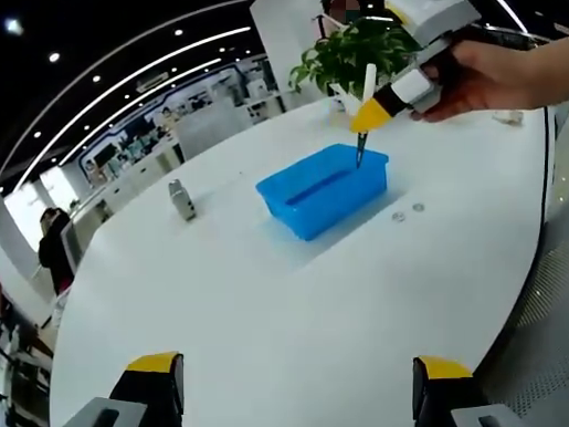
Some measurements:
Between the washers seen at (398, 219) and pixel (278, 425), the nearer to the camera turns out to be pixel (278, 425).
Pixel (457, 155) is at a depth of 35 cm.
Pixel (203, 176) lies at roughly 69 cm from the camera.
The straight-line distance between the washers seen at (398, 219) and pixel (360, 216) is 5 cm.
